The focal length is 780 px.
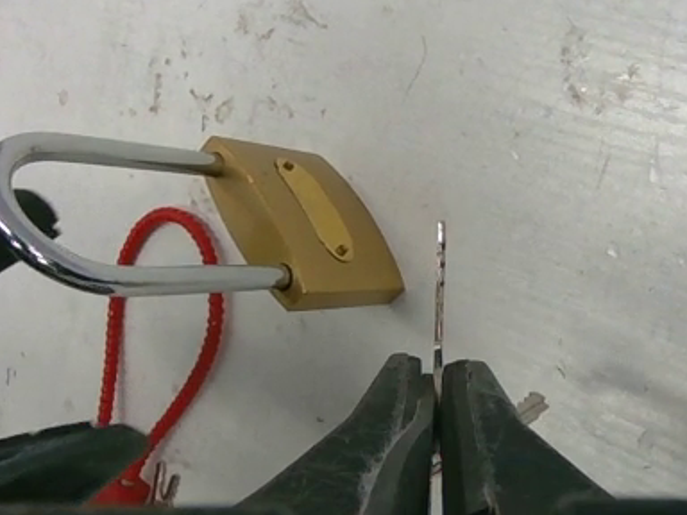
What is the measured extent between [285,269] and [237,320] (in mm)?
84

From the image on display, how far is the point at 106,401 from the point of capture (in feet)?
1.072

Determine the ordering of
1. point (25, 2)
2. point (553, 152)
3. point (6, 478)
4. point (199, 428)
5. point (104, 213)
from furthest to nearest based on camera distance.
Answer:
point (25, 2), point (104, 213), point (199, 428), point (553, 152), point (6, 478)

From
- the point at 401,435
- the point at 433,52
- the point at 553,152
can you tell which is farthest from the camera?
the point at 433,52

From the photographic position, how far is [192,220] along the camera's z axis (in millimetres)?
294

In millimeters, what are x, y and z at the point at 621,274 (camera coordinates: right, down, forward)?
(73, 4, 196)

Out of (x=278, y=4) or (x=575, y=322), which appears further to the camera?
(x=278, y=4)

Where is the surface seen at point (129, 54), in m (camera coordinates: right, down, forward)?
(-0.083, -0.080, 0.325)

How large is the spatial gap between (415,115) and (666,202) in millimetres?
82

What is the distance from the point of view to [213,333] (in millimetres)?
288

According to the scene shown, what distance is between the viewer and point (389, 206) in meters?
0.243

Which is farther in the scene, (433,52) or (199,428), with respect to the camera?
(199,428)

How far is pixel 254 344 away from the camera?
280 mm

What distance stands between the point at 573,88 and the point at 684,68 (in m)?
0.030

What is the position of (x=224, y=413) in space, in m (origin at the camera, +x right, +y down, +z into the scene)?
(-0.042, 0.057, 0.290)

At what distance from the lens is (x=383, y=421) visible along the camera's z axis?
10.9 cm

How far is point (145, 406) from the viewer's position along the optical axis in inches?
12.54

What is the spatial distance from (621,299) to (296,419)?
0.122m

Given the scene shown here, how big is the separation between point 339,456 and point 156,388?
232mm

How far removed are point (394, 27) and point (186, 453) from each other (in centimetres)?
17.4

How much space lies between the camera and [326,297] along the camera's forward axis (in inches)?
8.45

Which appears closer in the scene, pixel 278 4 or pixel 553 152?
pixel 553 152

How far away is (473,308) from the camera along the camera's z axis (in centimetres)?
22.4
